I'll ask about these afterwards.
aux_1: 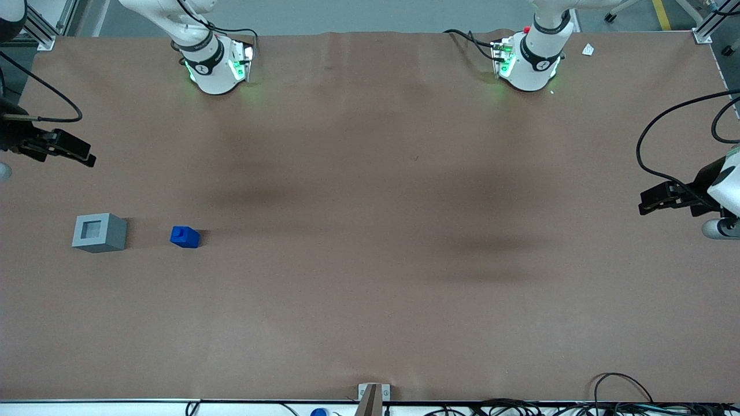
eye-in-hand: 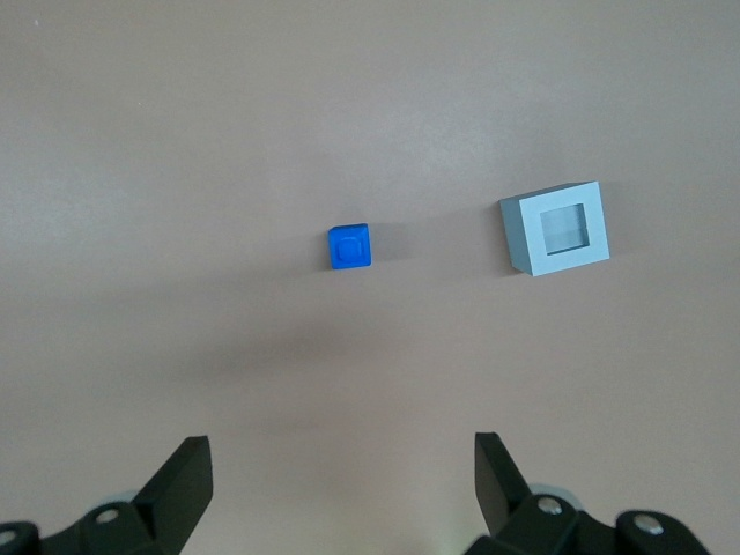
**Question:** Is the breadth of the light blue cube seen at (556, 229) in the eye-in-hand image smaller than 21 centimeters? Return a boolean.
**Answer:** true

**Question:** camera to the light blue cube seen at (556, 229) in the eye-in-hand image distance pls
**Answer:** 51.0 centimeters

